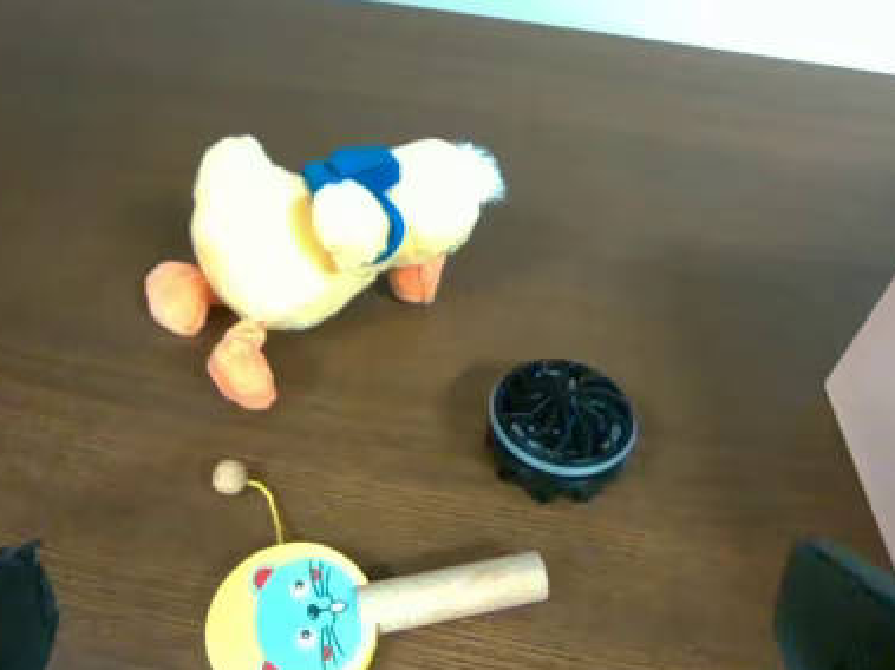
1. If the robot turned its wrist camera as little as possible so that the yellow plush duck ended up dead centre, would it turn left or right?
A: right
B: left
B
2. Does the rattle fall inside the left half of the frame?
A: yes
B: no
A
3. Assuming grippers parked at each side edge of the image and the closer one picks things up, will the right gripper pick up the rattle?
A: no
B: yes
A
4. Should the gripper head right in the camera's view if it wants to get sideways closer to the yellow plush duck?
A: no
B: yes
A
